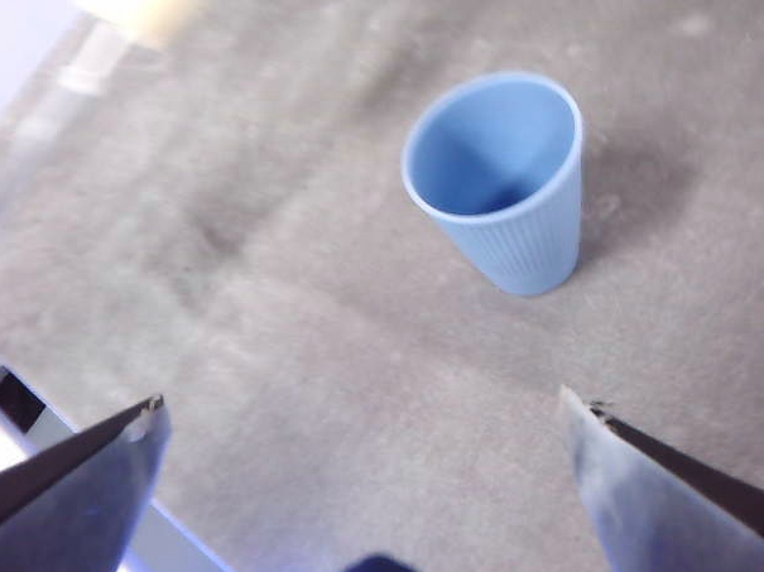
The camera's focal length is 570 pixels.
**Question:** whats the distance to the cup at (493, 152) from the gripper fingers
Use m. Tell me briefly.
**Answer:** Distance from the fingertips to the cup at (493, 152): 0.207 meters.

